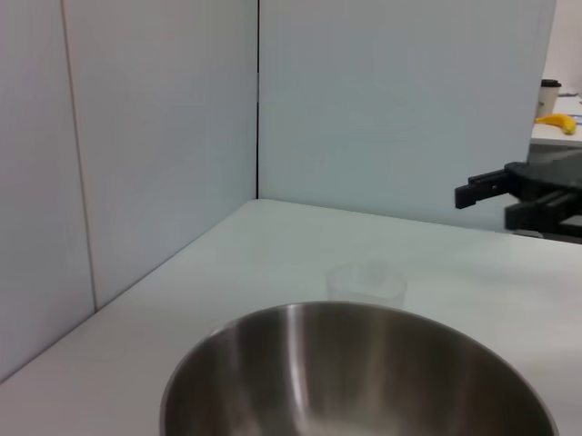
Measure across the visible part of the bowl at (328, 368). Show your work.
True size ≈ 20.6 cm
Edge pixels: (176, 368), (513, 368)
Size in the image = 513 − 176 = 337 px
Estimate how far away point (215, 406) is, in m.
0.36
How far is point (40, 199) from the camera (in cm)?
47.6
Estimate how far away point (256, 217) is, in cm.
83.8
